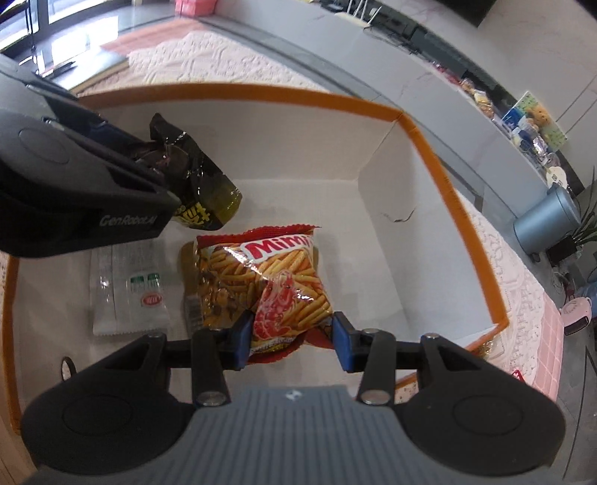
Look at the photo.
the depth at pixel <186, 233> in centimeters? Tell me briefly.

Its depth is about 23.1 centimetres.

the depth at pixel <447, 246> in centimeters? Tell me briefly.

Its depth is about 20.1 centimetres.

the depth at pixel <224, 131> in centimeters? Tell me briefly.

Its depth is about 21.0 centimetres.

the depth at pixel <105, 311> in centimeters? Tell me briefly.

Its depth is about 17.7 centimetres.

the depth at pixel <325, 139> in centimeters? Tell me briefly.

Its depth is about 24.5 centimetres.

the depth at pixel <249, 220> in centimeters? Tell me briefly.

Its depth is about 25.6 centimetres.

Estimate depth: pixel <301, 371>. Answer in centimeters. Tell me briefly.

Close to 20.9 centimetres.

